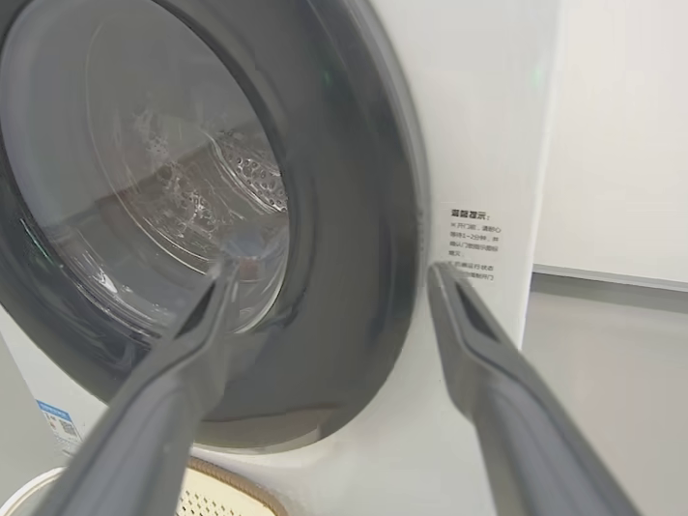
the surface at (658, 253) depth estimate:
0.854 m.
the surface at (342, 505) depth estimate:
0.456 m.
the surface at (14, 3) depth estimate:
0.289 m.
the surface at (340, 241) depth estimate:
0.277 m.
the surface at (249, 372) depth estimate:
0.373 m.
